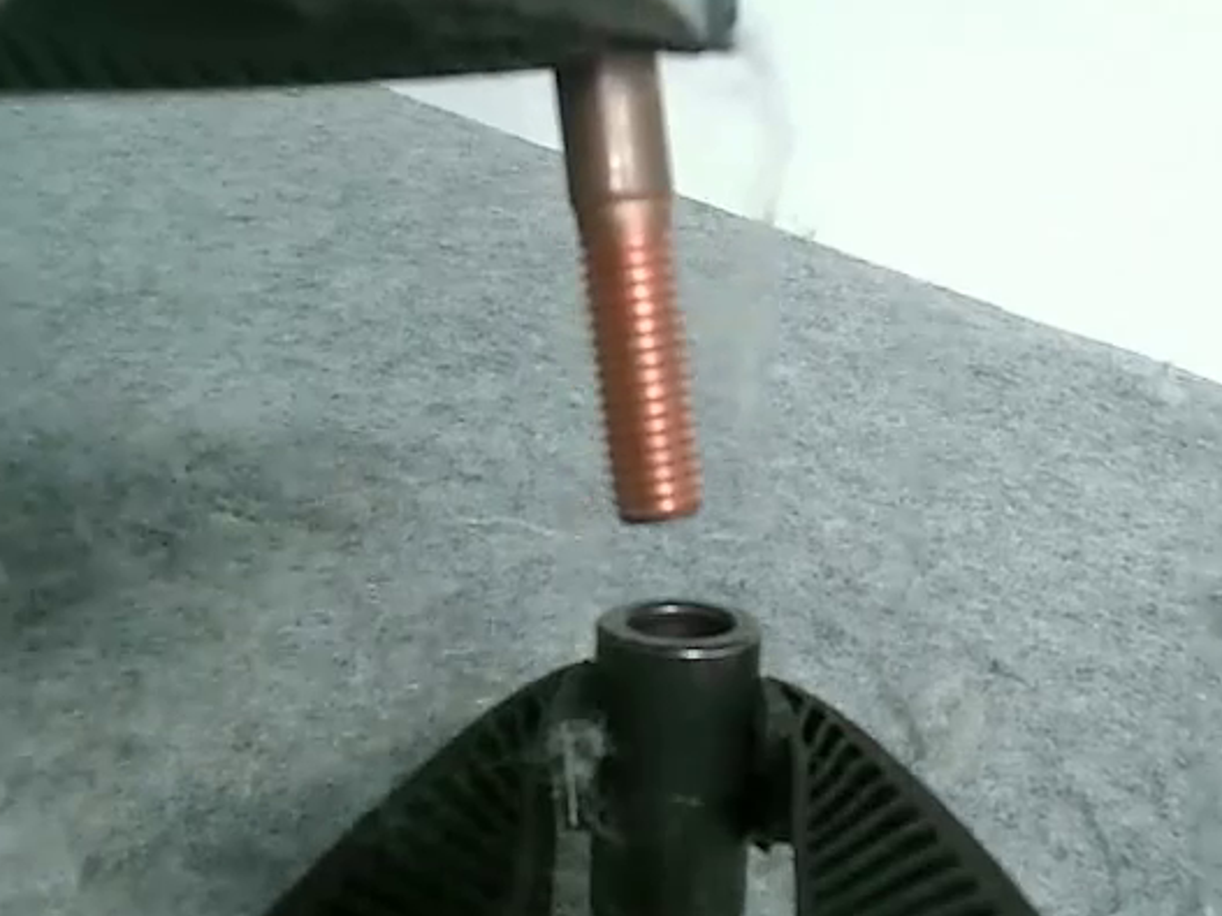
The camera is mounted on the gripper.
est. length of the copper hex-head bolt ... 4.1 centimetres
